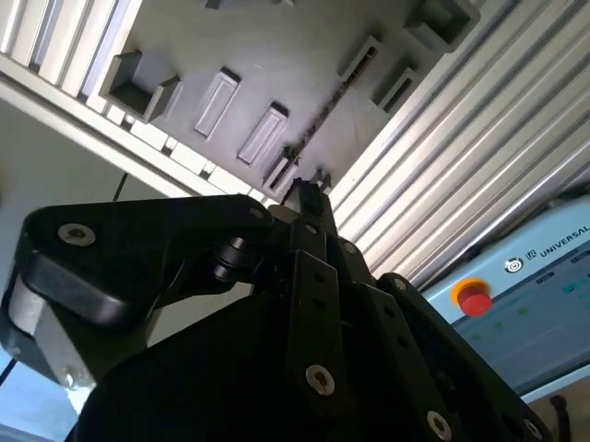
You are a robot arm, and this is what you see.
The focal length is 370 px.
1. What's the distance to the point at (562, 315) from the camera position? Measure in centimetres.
~38 centimetres
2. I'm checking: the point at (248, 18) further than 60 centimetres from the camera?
no
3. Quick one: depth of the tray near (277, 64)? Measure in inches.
~11 inches
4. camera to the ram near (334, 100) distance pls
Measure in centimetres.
~30 centimetres
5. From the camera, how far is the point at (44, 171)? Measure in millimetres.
~341 millimetres
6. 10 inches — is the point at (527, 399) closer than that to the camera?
no
